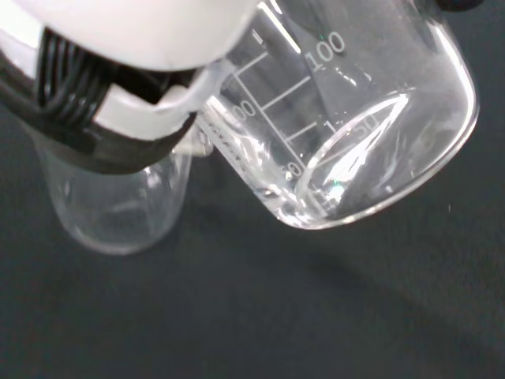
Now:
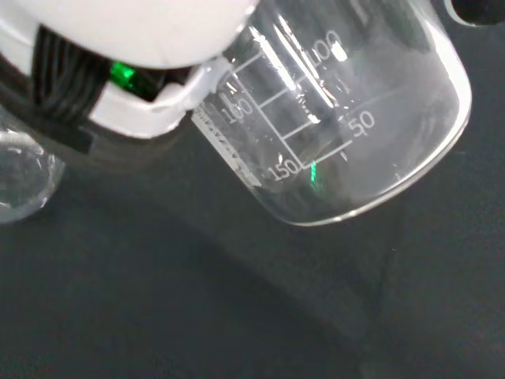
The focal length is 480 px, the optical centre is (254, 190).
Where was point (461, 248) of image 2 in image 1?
out of view
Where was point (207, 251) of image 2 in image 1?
[329, 260]
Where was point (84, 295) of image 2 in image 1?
[214, 309]
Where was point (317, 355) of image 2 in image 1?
[471, 367]
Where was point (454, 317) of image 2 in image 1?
out of view
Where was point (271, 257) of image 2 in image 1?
[400, 262]
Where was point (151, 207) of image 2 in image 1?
[268, 219]
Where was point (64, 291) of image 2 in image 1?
[195, 306]
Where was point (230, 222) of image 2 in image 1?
[349, 229]
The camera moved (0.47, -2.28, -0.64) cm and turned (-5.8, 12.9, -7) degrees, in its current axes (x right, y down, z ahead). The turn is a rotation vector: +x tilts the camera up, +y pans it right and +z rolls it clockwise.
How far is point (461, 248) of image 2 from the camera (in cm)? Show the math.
Match in image 1: out of view, so can't triangulate
Depth by eye ~ 37.8 cm
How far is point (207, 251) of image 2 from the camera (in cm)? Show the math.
Match in image 1: (329, 260)
Lens distortion: small
Without the rotation = (329, 260) rotated by (5.8, -12.9, 7) degrees = (214, 212)
Shift in y = 212 - 251 = -39 px
Pixels from centre = 212 - 190 = 22 px
Depth = (focal length * move down - pixels from centre * move ahead) / shift = (480 * (-2.28) - 22 * (-0.64)) / (-39) = (-1094.4 - (-14.08)) / (-39) = -1080.32 / (-39) = 27.7 cm
